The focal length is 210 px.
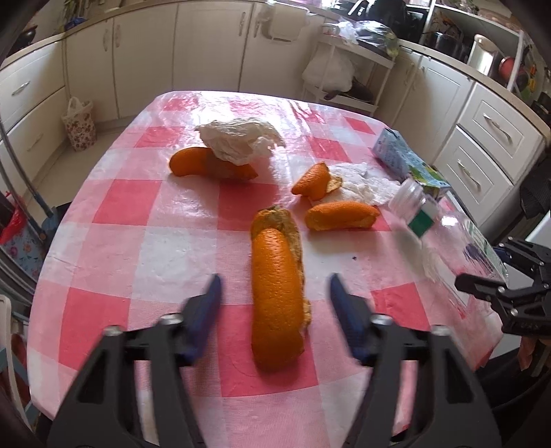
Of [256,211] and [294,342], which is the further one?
[256,211]

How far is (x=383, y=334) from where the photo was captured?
0.065 meters

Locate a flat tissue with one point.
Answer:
(364,182)

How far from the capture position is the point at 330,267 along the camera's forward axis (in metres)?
0.151

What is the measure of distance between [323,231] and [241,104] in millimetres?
271

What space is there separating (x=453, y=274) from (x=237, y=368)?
0.235m

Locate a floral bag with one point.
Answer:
(79, 125)

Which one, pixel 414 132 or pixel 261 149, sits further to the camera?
pixel 414 132

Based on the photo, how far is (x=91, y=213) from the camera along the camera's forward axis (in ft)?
0.436

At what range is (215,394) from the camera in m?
0.083

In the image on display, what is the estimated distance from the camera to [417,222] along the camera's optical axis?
0.167 metres

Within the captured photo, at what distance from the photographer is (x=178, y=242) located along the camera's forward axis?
0.460ft

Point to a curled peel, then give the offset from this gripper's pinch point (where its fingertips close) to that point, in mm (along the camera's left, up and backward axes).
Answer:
(315, 181), offset (-36, 72, -50)

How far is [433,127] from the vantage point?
0.638 metres

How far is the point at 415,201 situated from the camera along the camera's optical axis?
16.3 centimetres

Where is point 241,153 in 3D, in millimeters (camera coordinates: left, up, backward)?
(26, 57, -164)

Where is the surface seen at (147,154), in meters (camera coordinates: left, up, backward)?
(0.140, 0.077, -0.195)

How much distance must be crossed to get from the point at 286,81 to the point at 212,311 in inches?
45.67

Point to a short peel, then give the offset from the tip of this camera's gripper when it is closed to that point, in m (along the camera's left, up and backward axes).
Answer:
[342,215], offset (-0.056, 0.042, -0.038)

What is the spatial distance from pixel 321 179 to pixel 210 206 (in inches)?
3.89

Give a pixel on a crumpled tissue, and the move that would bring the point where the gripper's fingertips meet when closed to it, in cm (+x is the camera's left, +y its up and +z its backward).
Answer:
(240, 141), offset (2.7, 10.2, -3.1)

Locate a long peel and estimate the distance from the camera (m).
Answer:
[277,296], 0.102 m

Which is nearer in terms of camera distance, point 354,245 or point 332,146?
point 354,245
